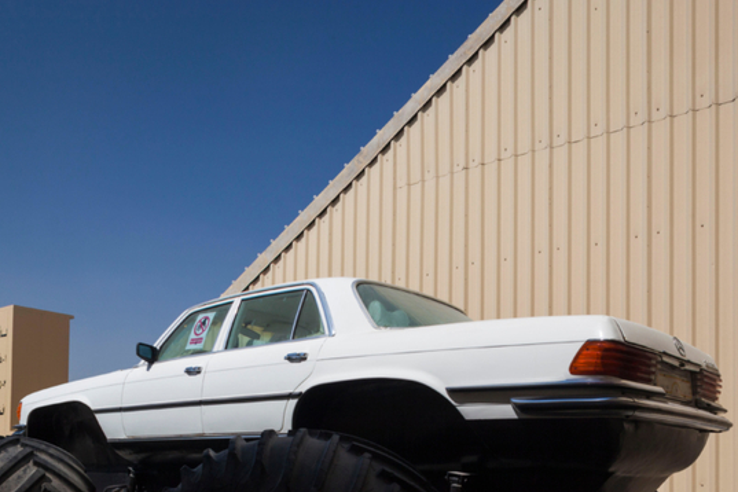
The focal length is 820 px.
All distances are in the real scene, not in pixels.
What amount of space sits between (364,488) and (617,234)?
4785 mm

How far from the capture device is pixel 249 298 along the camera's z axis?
17.0 feet

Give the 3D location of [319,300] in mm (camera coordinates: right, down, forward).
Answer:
(-277, 304, 4560)

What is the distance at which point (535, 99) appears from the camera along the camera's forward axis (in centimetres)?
809

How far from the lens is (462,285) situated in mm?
8278

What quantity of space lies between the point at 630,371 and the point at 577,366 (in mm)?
239

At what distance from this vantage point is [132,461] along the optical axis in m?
5.37

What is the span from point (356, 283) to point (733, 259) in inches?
140

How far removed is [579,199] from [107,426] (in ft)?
14.9

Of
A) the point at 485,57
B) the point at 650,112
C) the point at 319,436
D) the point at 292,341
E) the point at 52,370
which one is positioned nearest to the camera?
the point at 319,436

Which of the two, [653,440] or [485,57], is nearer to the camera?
[653,440]

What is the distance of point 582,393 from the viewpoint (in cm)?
328

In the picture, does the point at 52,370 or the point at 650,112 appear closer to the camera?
the point at 650,112

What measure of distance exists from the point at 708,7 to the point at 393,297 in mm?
4226

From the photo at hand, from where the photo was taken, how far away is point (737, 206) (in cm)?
666

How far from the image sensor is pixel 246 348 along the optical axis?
468 cm

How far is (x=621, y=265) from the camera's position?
717 centimetres

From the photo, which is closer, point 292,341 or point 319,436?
point 319,436

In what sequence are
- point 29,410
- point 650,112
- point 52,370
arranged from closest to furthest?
point 29,410
point 650,112
point 52,370

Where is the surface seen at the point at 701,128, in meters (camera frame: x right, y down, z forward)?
(2.78, -0.98, 6.98)

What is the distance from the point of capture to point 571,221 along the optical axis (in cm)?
755

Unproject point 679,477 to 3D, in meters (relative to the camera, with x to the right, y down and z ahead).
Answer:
(2.49, 1.86, 6.54)

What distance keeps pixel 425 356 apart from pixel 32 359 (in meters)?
25.2
